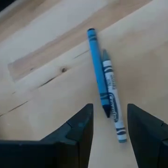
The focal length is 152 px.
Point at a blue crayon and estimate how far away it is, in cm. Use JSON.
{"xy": [98, 65], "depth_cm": 15.1}
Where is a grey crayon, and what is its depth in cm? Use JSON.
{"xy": [112, 95], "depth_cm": 14.7}
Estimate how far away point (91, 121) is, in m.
0.088
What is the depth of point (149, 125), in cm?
7.2
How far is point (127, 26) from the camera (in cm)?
15.1
